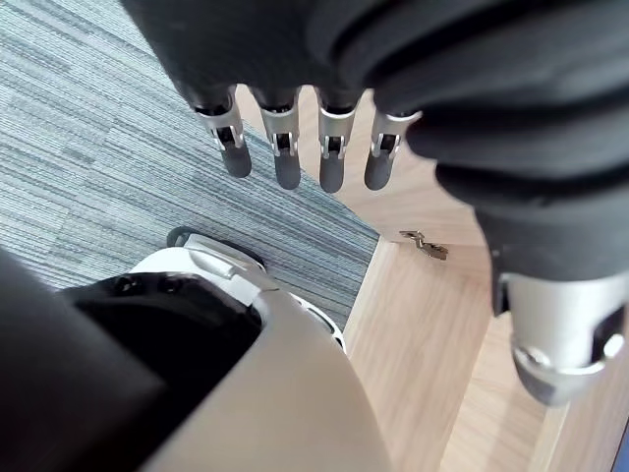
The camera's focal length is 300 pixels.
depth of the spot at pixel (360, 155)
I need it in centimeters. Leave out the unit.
42.9
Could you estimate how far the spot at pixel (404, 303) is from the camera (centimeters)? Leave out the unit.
69.1
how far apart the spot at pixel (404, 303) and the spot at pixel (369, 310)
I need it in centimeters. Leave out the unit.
8.9
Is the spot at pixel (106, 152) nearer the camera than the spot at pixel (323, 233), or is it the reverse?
spot at pixel (106, 152)
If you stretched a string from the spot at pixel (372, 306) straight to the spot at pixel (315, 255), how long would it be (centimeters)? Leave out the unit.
17.2
